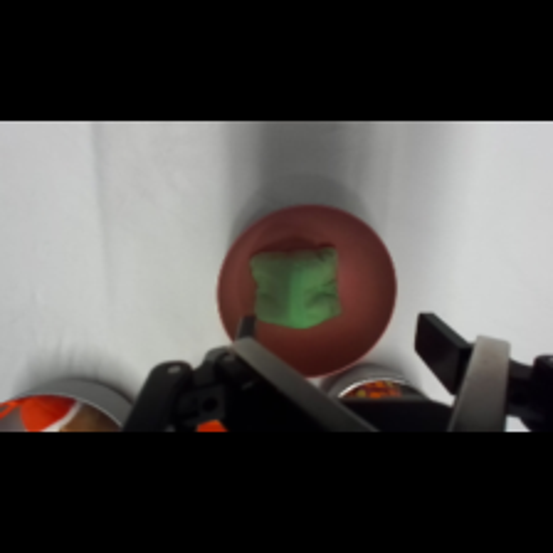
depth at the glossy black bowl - no glossy black bowl in view
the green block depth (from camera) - 32.3cm
